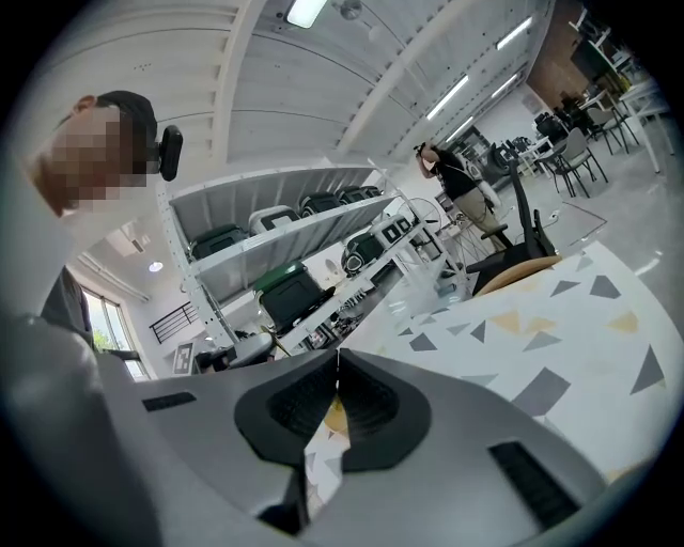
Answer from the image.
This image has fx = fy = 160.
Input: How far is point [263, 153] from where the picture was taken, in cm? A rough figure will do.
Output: 160 centimetres.
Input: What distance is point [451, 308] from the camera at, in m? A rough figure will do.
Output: Looks like 0.49 metres.
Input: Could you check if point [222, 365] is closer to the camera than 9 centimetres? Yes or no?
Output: no
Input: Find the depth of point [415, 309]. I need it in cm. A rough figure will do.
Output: Roughly 96 centimetres.
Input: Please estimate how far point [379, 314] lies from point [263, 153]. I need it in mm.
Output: Roughly 2224 millimetres.
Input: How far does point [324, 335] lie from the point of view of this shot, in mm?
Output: 2862 millimetres or so.
